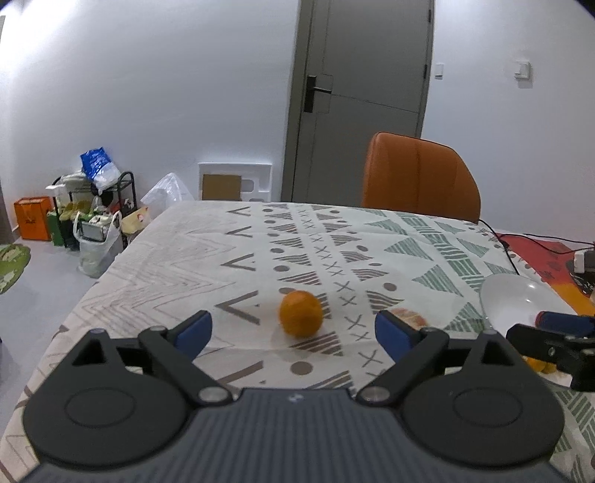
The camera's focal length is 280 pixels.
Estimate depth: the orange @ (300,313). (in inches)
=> 9.1
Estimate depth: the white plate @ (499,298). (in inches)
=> 11.1
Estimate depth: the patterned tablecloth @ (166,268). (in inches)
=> 12.1
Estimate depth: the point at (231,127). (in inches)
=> 59.7
